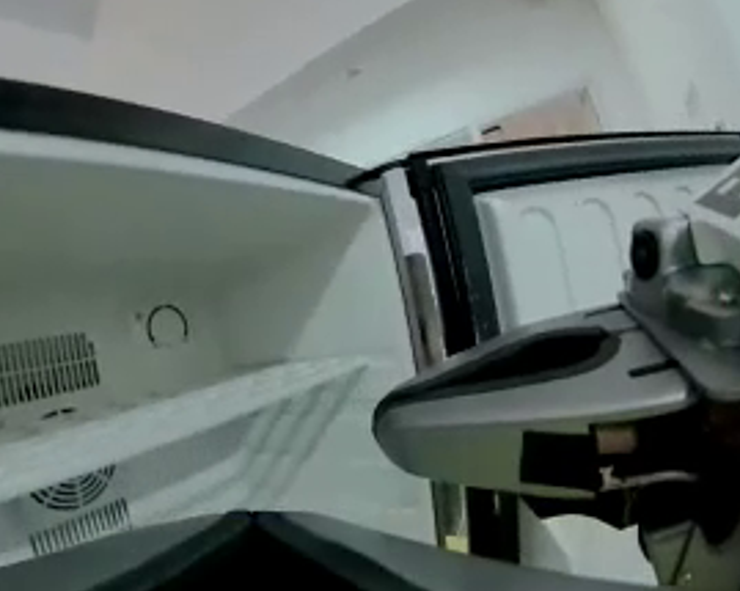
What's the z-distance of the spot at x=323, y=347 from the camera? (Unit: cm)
33.5 centimeters.
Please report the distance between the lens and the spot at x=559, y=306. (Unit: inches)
12.4 inches.
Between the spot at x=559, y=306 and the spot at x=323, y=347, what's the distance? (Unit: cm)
18.4 centimeters.
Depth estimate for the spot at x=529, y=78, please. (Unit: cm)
276.4 centimeters.
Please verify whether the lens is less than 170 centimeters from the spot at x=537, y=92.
No.
